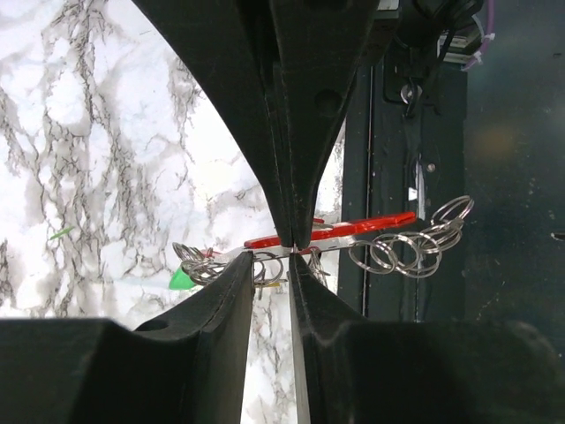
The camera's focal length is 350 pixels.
> How far does point (x=237, y=241) lie from the point of view of this shot? Tell me briefly.
40.6 cm, roughly.
> please estimate depth for point (x=391, y=195)
Tell me briefly.
Somewhere near 43.6 cm.
> Compute the depth of point (x=289, y=185) in camera coordinates. Tell me briefly.
Depth: 12.4 cm.
> hey which is further back, point (x=470, y=160) or point (x=288, y=68)
Tell me briefly.
Point (x=470, y=160), by depth.
